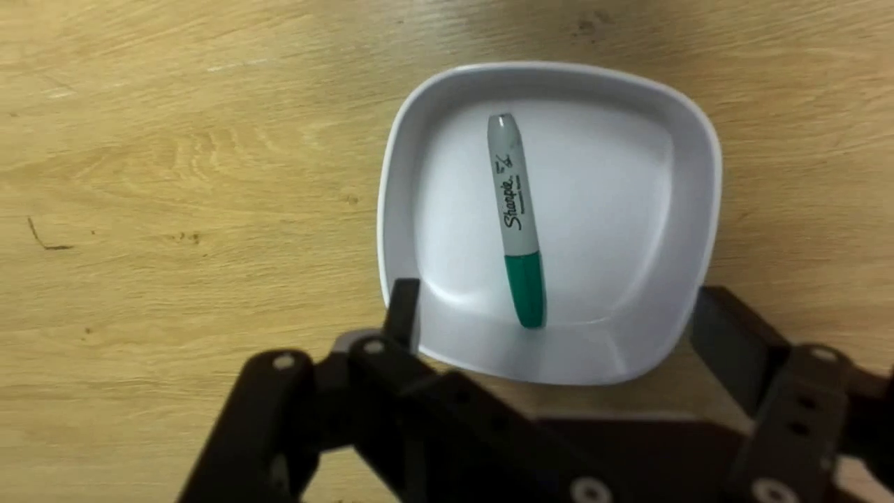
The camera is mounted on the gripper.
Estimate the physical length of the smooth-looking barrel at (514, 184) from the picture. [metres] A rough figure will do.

roughly 0.14 m

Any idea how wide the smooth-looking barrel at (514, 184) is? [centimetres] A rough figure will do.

roughly 2 cm

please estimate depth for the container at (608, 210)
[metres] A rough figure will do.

roughly 0.33 m

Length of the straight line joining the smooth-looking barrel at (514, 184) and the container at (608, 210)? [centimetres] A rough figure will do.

roughly 6 cm

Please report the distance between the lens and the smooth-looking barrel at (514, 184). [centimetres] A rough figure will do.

roughly 33 cm

